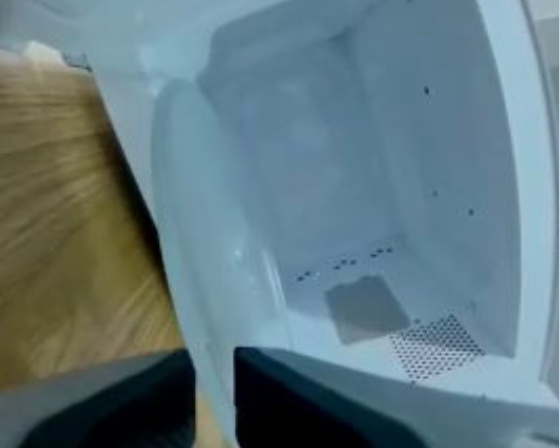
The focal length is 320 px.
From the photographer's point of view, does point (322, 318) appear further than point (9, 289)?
Yes

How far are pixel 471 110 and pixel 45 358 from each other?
0.865 ft

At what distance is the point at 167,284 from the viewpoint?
0.195 m

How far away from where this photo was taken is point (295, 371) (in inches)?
3.44

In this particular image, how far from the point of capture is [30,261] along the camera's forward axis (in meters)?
0.091

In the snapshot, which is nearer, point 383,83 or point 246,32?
point 246,32

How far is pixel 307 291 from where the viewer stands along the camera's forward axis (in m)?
0.403

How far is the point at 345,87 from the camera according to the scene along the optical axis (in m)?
0.376

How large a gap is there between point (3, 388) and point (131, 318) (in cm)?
8.0

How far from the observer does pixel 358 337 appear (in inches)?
11.91

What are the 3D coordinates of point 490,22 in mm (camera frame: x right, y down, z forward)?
(116, -102, 138)

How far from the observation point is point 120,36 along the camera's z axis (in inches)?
4.82

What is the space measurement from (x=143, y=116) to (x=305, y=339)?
26.6cm

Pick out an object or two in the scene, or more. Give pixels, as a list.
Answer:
- glass plate (196, 276)

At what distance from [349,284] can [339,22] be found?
0.294 m

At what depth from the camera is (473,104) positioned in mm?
187

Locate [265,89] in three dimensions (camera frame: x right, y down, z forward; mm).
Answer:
(-14, -169, 379)

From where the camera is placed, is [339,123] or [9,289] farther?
[339,123]
